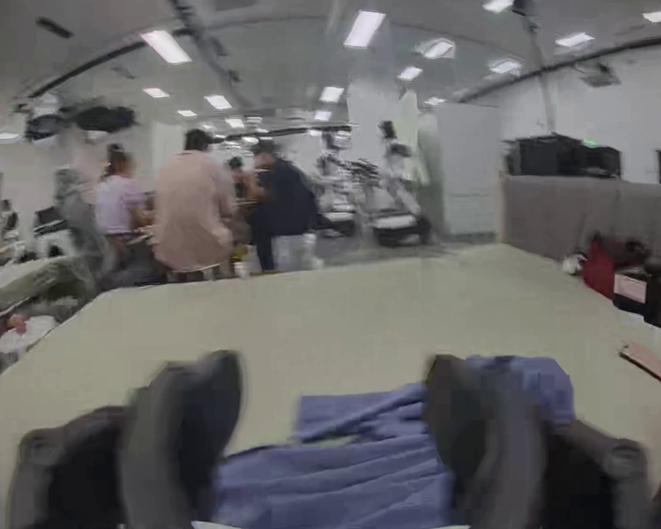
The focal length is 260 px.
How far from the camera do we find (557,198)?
804 millimetres

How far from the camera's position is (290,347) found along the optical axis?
591 mm

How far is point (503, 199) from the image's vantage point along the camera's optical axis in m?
1.110

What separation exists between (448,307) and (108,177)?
2117mm

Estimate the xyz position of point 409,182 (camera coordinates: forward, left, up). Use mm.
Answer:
(3194, -1018, 1040)

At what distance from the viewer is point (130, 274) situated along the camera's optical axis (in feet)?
4.501

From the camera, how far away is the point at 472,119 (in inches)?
110.40

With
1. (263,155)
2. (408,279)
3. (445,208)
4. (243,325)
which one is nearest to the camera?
(243,325)

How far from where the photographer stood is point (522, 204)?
100.3cm

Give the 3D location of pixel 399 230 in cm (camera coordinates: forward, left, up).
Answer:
(306.4, -81.8, 39.5)

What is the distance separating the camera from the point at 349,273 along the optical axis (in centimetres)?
106.4

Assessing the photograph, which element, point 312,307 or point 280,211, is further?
point 280,211

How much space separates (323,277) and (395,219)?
7.668ft

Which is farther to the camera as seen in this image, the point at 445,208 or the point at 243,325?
the point at 445,208

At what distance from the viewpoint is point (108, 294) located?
0.923 metres

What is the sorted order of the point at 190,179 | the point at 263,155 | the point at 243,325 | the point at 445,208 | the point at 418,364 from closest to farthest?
the point at 418,364 → the point at 243,325 → the point at 190,179 → the point at 263,155 → the point at 445,208

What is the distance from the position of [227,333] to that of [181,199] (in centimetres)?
90.5

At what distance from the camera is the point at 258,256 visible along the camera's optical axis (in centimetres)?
216.4

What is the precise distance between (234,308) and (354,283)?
424 millimetres

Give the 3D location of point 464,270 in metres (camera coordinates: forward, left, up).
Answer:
(0.963, -0.527, -0.030)

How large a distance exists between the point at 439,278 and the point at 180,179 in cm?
132.9

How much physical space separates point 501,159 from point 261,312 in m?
3.703

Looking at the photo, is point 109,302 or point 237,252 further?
point 237,252
